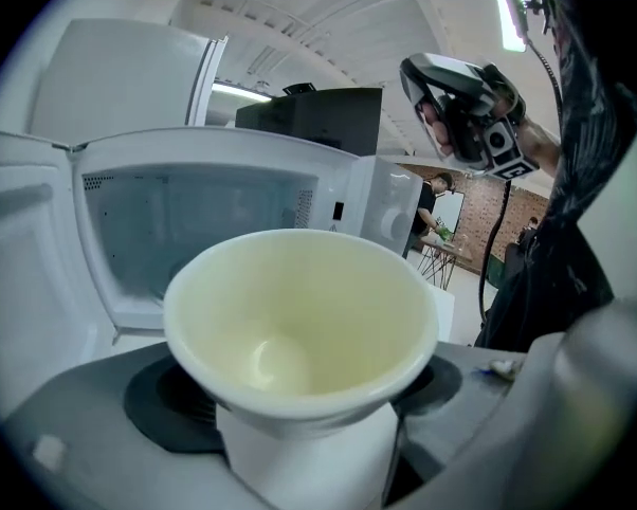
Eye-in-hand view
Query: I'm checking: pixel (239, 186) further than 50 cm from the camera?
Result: No.
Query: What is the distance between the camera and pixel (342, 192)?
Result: 19.2 cm.
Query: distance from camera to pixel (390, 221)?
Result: 18.3 cm.
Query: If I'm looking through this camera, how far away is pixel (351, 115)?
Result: 80.0 cm.
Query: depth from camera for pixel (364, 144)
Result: 84.2 cm.
